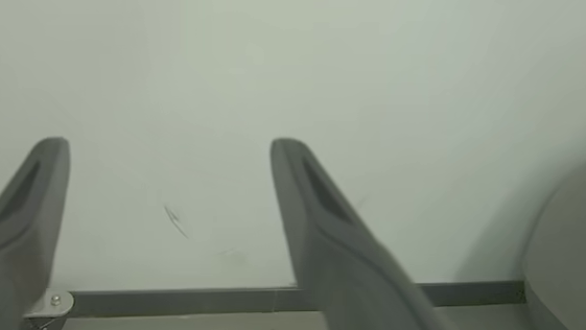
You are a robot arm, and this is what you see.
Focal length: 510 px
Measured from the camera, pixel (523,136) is 75.9 centimeters away.
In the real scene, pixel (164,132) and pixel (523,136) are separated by 47.9 centimeters, point to point.
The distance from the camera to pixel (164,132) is 62.5 centimeters.
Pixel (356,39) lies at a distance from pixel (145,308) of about 48.2 centimeters.
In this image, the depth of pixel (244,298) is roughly 79.4 centimeters.
